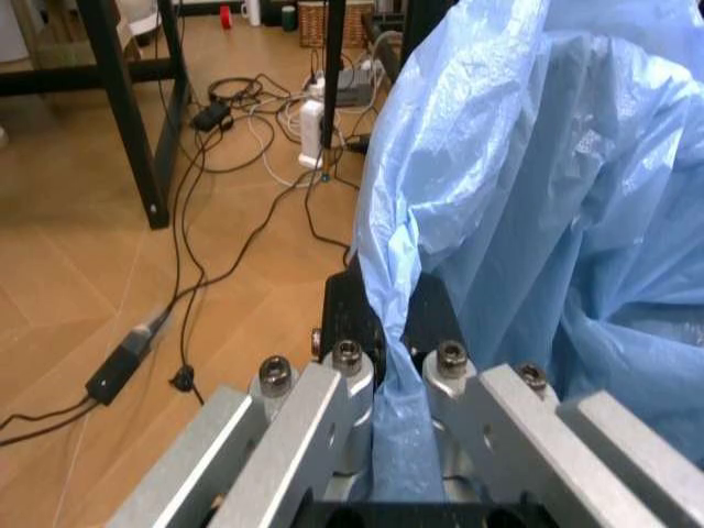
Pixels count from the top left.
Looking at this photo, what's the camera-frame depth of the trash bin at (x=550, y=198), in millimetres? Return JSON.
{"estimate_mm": 143}
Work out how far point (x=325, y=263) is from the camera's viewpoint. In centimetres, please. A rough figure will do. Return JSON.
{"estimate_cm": 100}
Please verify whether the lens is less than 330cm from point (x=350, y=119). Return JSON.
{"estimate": true}
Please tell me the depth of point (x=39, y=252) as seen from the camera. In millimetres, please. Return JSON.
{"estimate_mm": 1020}
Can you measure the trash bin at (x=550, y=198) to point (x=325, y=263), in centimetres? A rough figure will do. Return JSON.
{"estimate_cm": 87}
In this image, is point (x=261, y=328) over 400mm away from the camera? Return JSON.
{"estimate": true}
